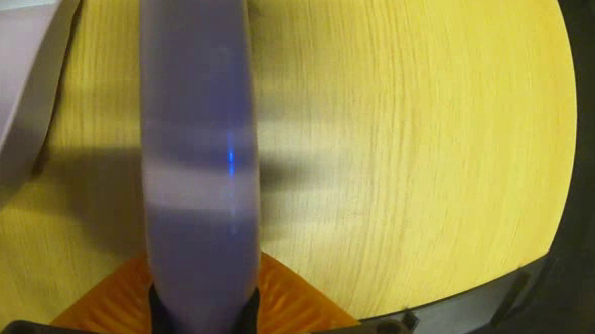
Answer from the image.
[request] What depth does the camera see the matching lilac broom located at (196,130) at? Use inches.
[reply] 3.4
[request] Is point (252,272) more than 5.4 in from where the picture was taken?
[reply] no
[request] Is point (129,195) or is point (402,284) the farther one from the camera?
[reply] point (402,284)
